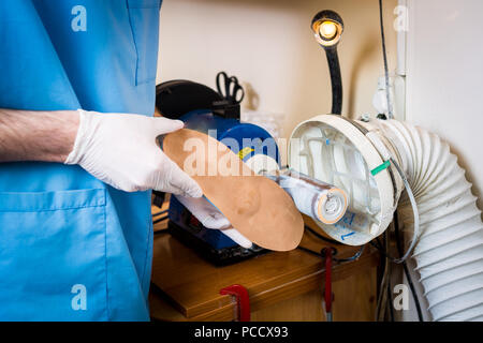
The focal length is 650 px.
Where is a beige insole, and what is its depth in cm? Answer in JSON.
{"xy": [237, 190], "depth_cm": 89.0}
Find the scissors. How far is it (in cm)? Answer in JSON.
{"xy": [230, 88], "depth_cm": 149.9}
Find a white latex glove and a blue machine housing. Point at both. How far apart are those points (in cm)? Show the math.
White latex glove: pixel (129, 153), depth ≈ 82.0 cm
Blue machine housing: pixel (220, 133), depth ≈ 101.2 cm
Difference in the image plane ≈ 11.6 cm
Depth difference = 101.2 - 82.0 = 19.2 cm
Total distance = √(difference in the image plane² + depth difference²) = √(11.6² + 19.2²) = 22.4 cm
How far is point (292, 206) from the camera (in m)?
0.92
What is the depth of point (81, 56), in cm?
84.1
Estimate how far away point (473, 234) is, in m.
0.96
